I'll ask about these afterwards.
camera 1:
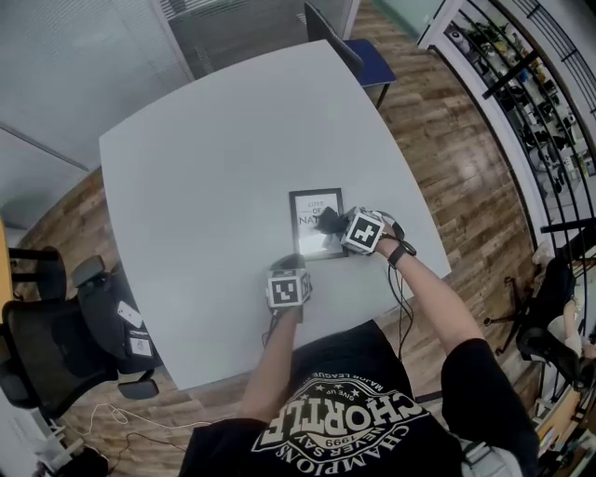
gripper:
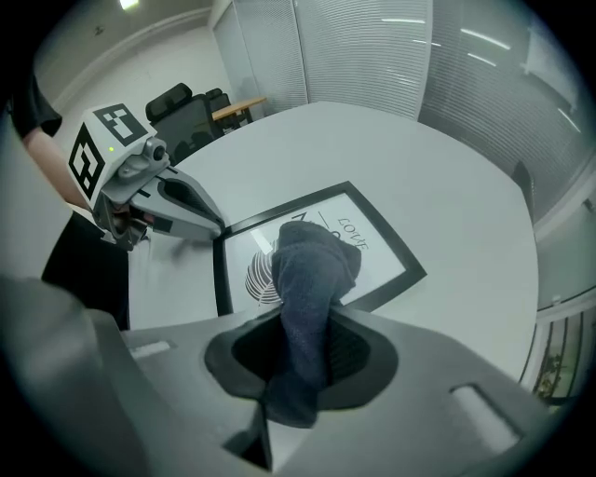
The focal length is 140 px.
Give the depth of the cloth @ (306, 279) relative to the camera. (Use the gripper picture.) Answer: approximately 3.8 in
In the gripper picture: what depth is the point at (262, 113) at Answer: approximately 76.2 in
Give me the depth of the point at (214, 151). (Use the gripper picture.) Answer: approximately 15.2 in
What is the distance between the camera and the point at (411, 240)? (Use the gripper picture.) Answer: approximately 5.8 in
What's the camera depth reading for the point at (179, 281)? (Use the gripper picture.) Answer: approximately 6.2 in
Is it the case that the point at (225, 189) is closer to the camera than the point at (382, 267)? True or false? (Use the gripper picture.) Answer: false
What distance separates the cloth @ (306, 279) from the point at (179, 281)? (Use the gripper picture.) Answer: approximately 7.3 in
